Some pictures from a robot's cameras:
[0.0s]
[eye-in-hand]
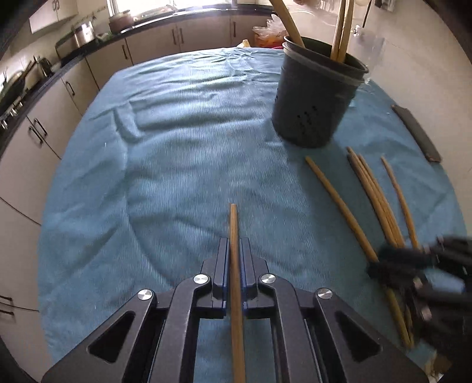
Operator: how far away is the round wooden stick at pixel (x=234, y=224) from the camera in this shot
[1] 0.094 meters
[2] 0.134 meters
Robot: 2
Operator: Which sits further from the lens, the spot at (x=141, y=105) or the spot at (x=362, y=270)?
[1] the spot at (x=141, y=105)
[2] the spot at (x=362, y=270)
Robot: 1
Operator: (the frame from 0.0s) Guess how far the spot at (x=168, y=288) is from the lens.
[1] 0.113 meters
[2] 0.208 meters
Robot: 1
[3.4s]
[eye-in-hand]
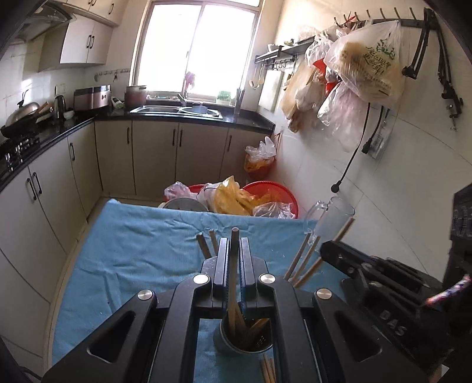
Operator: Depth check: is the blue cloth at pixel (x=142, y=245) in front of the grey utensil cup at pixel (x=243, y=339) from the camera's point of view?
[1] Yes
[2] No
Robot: 2
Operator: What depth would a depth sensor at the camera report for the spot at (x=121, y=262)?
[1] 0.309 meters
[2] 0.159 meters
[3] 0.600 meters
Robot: 1
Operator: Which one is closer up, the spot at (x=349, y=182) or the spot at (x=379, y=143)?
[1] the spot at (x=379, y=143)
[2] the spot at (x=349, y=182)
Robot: 1
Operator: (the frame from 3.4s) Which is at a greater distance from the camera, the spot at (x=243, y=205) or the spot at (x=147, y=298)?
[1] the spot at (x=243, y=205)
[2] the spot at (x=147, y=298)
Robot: 1
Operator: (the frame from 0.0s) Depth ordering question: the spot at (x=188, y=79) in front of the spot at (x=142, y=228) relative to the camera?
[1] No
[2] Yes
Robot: 1
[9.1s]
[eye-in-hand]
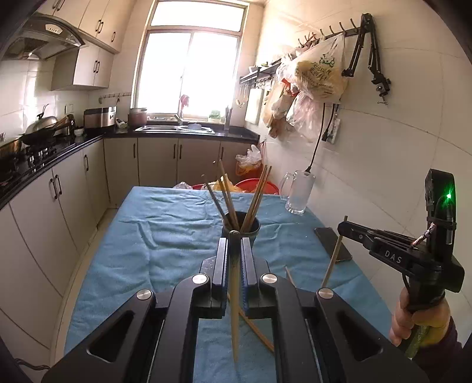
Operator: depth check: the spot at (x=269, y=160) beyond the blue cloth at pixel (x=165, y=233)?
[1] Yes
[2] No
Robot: 1
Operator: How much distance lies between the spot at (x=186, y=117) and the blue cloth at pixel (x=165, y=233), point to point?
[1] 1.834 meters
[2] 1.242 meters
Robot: 1
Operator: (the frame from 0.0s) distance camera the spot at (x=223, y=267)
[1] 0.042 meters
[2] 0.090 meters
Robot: 2
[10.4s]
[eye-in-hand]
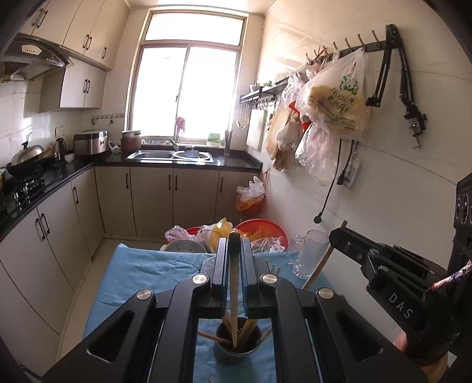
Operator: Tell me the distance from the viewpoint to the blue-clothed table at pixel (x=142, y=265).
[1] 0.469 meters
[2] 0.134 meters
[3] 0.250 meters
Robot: 1
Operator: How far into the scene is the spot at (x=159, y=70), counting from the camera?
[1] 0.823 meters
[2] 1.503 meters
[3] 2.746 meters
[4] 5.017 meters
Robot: 2
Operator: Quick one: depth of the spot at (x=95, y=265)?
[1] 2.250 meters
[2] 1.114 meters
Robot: 2
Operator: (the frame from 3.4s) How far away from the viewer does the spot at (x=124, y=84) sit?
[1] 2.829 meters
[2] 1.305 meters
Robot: 2
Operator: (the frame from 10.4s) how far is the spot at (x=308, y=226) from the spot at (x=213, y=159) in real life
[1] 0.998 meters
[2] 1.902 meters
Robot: 1
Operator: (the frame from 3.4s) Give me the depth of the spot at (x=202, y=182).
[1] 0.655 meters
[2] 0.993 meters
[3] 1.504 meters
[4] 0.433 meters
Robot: 3
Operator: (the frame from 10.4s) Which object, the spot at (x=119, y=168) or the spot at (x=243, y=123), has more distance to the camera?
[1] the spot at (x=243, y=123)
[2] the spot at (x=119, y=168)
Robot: 1
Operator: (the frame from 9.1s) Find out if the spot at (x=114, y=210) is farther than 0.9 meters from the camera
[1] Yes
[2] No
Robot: 1
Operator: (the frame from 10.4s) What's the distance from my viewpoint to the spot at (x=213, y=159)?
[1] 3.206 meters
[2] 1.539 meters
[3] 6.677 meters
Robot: 2
